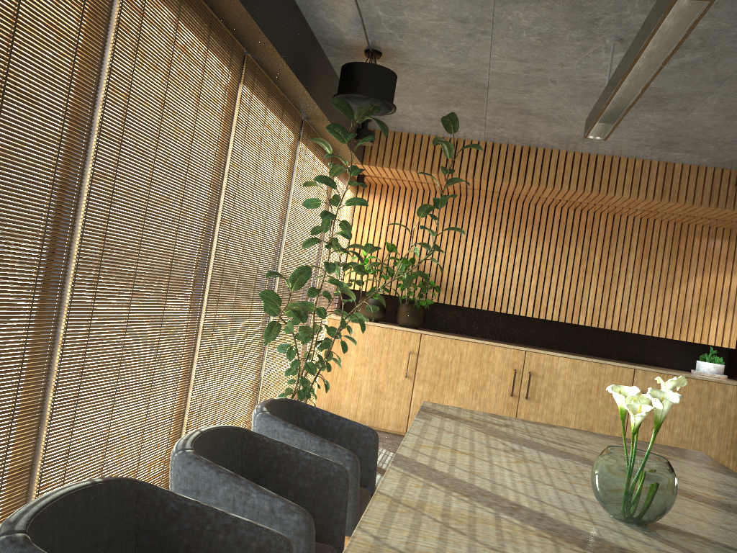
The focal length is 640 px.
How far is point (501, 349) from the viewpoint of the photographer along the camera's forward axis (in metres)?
7.50

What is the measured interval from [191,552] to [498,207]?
22.5ft

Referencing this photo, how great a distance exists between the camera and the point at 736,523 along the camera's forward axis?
2.52 metres

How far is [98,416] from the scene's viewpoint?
10.4 feet

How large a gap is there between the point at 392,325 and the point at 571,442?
4.38 metres

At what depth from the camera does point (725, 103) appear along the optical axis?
4.96 m

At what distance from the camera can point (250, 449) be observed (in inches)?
111

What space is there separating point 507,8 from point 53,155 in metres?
2.83

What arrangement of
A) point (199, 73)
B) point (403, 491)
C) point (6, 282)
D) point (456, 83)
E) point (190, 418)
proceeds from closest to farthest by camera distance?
point (403, 491) → point (6, 282) → point (199, 73) → point (190, 418) → point (456, 83)

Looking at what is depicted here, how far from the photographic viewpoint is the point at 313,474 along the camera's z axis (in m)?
2.81

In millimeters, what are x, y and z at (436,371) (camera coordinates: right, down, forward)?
(811, 1128, 7608)

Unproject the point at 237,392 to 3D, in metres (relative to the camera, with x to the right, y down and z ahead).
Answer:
(-1.05, 0.93, 5.11)

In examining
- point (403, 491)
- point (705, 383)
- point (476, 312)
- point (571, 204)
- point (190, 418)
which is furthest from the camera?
point (476, 312)

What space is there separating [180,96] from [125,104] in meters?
0.52

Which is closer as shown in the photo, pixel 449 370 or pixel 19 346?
pixel 19 346

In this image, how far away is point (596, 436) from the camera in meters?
4.05

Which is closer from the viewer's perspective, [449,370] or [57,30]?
[57,30]

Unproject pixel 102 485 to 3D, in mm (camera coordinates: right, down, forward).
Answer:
(-767, 603, 1841)

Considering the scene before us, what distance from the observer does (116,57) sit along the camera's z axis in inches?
113

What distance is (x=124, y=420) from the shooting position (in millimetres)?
3438

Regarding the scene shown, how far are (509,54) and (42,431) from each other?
3865 mm

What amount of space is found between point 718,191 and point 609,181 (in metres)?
1.10

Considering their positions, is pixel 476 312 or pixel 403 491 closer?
pixel 403 491
